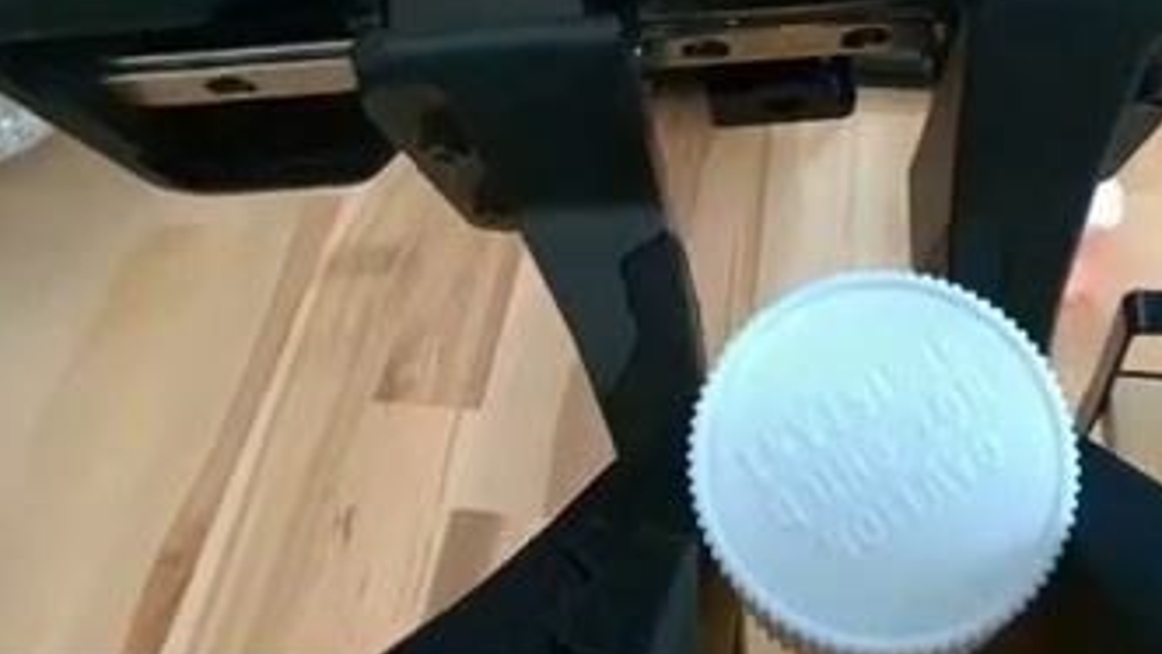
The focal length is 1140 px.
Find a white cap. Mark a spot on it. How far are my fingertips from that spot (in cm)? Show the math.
Where the fingertips would meet: pixel (857, 431), depth: about 10.9 cm
White cap: pixel (883, 466), depth: about 7.8 cm
Ahead = object depth - fingertip depth = 7.8 - 10.9 = -3.1 cm
Right of the fingertips: about -0.1 cm
Down from the fingertips: about -0.3 cm
Total distance = sqrt(ahead^2 + right^2 + down^2) = sqrt((-3.1)^2 + (-0.1)^2 + (-0.3)^2) = 3.1 cm
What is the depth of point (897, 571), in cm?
7.5
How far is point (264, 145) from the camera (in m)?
0.157
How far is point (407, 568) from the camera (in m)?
0.400
